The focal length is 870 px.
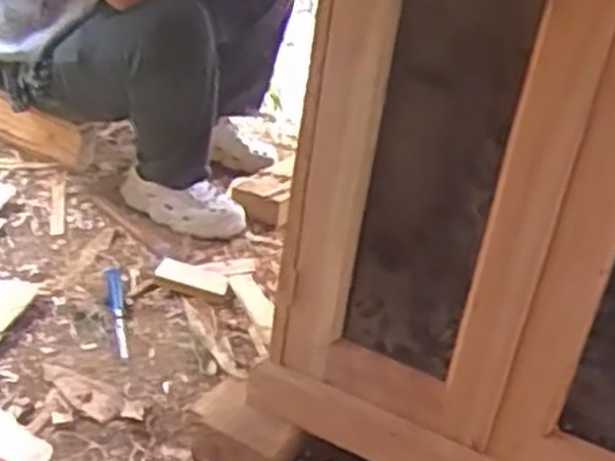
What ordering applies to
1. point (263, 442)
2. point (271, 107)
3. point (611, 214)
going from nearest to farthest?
point (611, 214) < point (263, 442) < point (271, 107)

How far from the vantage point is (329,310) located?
1086mm

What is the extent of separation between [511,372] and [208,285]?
65.9 centimetres

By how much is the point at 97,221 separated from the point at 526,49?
1005 millimetres

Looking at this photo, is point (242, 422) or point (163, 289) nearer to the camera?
point (242, 422)

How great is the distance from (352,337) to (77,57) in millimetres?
711

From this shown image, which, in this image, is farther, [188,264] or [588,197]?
[188,264]

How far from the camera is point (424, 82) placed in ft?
3.027

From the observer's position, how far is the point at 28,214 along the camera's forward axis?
162.5cm

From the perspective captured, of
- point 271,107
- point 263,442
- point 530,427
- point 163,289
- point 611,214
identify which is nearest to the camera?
point 611,214

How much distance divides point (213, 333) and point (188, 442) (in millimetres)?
257

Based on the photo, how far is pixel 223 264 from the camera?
155.4 centimetres

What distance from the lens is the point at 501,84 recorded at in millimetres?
889

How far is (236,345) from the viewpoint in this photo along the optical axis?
139.0 cm

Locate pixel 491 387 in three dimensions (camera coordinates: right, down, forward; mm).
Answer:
(214, 183, 1012)

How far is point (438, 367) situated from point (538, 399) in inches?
4.75

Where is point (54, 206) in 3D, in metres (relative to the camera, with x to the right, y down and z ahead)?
(-0.475, -0.044, 1.651)

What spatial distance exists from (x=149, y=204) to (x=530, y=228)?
94.1cm

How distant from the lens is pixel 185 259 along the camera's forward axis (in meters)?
1.556

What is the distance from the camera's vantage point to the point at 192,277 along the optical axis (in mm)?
1535

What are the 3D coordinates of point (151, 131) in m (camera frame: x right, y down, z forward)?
(-0.285, -0.181, 1.602)

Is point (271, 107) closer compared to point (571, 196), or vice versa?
point (571, 196)

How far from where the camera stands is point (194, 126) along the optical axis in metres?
1.555
